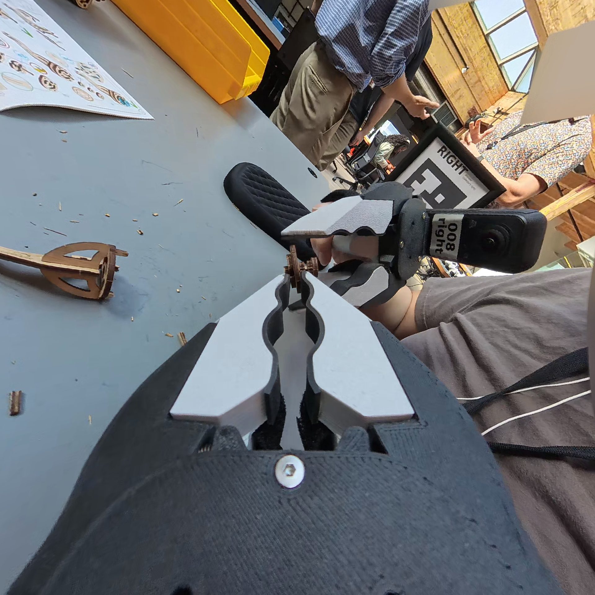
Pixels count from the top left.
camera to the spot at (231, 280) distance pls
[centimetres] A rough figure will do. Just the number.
23
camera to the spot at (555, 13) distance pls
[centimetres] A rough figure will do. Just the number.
289
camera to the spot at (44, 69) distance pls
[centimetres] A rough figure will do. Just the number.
20
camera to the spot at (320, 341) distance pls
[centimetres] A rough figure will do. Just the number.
9
